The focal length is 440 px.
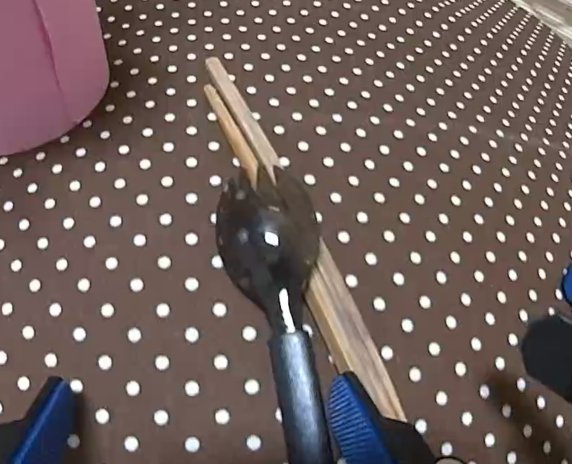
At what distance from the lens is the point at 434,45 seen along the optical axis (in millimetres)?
234

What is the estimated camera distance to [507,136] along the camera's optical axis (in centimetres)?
20.2

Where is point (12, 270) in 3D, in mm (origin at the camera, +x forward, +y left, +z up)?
(128, 92, -12)

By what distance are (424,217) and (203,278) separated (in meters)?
0.088

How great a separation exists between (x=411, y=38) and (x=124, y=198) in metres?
0.187

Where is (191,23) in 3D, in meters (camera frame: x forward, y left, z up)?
(0.209, 0.045, 0.111)

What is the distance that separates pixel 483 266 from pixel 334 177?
68 millimetres

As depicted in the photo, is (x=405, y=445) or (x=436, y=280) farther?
(x=436, y=280)

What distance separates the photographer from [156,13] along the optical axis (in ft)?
0.694

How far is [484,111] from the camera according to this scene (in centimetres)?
21.0

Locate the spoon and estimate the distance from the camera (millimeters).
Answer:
[277,256], 129 millimeters

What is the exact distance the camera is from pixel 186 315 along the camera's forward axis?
0.130m

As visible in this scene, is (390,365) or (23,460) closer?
(23,460)

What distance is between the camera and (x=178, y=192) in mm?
153

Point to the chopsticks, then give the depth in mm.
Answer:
(245, 128), 164 mm

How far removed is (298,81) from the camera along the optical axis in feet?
0.633

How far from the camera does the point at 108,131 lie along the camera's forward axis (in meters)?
0.164

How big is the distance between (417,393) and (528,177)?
0.410 feet

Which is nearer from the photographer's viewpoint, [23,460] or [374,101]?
[23,460]
